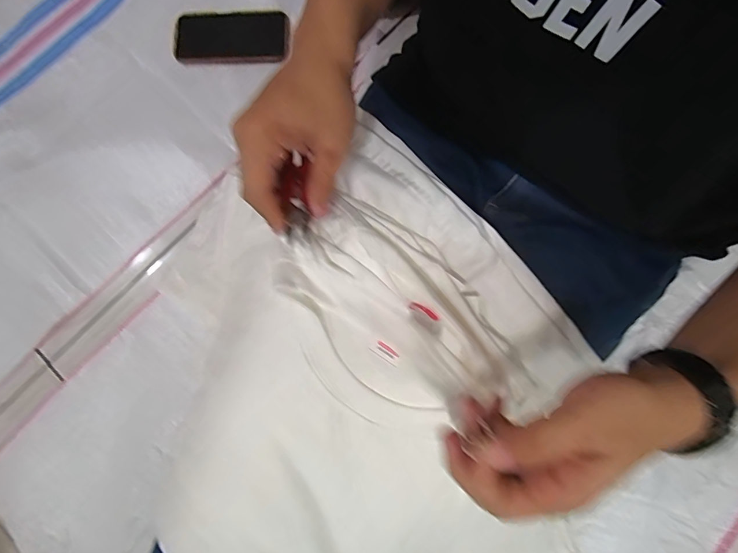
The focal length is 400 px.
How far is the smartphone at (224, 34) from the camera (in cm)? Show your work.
Edges: (174, 38), (289, 36)
True size across the view ≈ 17.4 cm
Size in the image = √((289 − 174)² + (38 − 36)²) = 115 px
Depth = focal length × true size / size in the image = 400 × 17.4 / 115 = 60.5 cm
